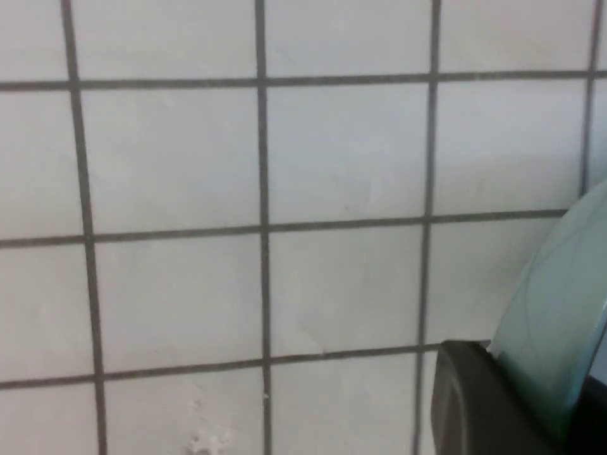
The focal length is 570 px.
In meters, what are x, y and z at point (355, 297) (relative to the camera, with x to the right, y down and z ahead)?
(0.015, 0.021, 0.171)

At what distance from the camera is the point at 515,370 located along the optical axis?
104mm

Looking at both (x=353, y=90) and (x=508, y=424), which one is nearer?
(x=508, y=424)

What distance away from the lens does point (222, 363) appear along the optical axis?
0.166 metres

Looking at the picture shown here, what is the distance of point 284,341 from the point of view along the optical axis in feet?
0.554

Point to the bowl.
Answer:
[570, 303]

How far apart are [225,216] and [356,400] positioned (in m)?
0.071

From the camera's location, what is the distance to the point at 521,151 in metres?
0.173

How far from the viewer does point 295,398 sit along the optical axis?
0.567ft

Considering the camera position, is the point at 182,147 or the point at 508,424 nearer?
the point at 508,424

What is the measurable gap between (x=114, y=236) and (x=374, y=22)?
0.300ft

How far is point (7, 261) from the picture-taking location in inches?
5.85

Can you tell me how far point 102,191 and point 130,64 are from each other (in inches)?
1.34

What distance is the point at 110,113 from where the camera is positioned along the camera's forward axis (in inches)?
5.81

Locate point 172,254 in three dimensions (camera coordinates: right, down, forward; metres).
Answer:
(-0.037, 0.007, 0.157)

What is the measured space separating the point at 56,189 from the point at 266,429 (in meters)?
0.092

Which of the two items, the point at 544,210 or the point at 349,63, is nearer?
the point at 349,63

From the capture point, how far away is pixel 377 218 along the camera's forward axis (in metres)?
0.168
